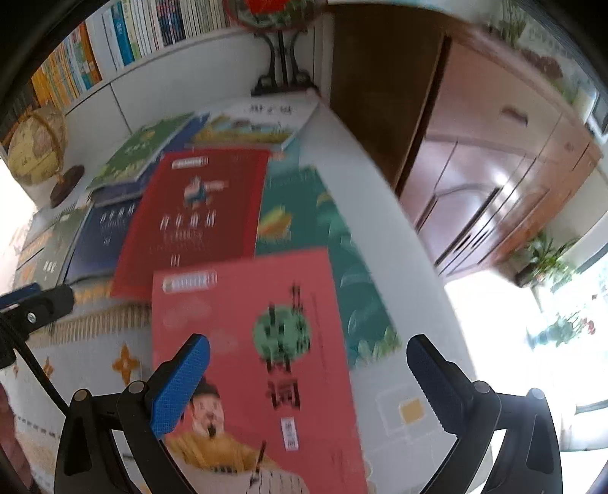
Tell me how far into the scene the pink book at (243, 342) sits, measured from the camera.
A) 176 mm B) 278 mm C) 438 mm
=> A
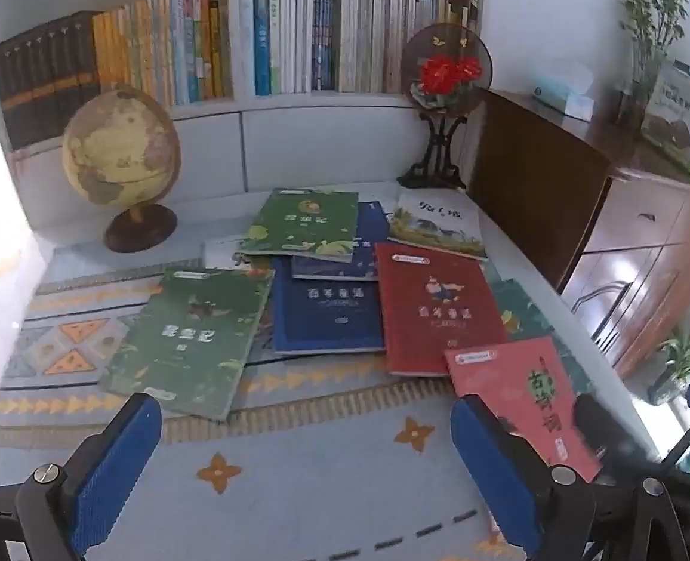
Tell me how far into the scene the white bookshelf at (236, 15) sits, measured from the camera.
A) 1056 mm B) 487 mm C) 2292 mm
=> B
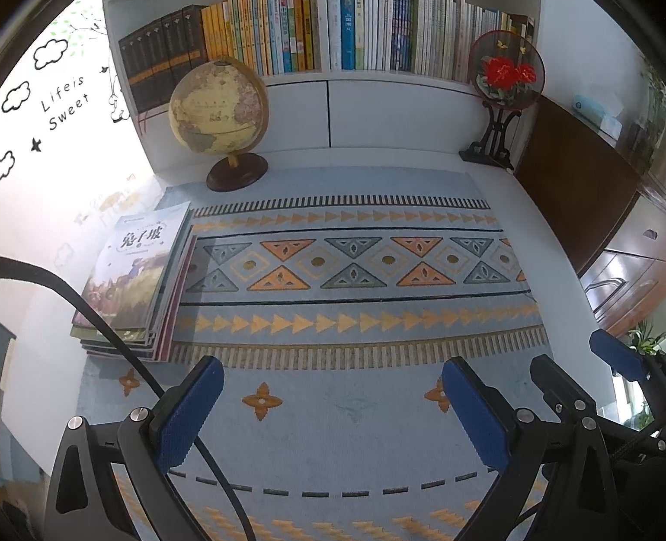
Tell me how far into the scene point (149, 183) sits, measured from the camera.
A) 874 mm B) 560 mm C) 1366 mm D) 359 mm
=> B
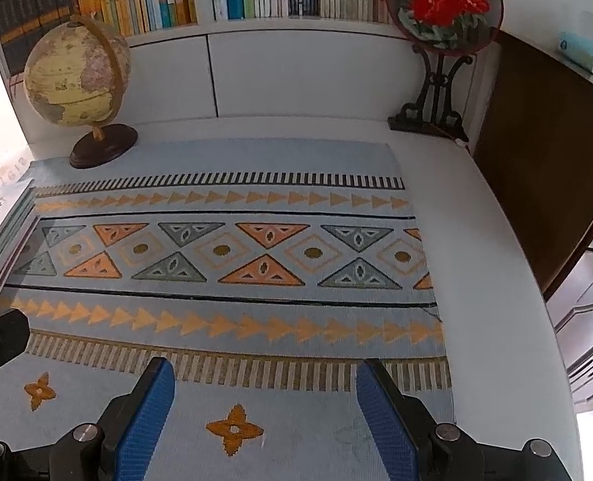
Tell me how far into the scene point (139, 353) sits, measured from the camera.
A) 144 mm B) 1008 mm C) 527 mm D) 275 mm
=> D
